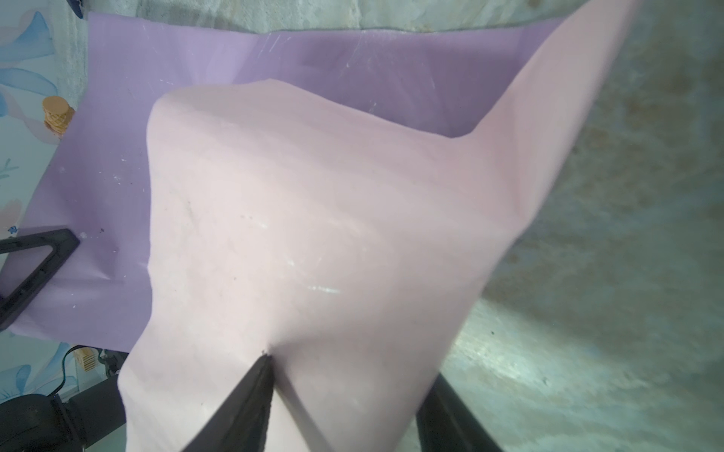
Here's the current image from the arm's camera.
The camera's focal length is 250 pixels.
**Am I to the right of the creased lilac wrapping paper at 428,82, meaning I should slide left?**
nope

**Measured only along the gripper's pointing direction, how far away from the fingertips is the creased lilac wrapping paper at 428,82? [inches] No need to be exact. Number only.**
3

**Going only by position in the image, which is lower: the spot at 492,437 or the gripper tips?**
the spot at 492,437

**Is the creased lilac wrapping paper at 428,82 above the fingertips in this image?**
yep

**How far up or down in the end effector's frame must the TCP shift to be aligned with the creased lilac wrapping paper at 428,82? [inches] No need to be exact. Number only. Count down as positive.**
-4

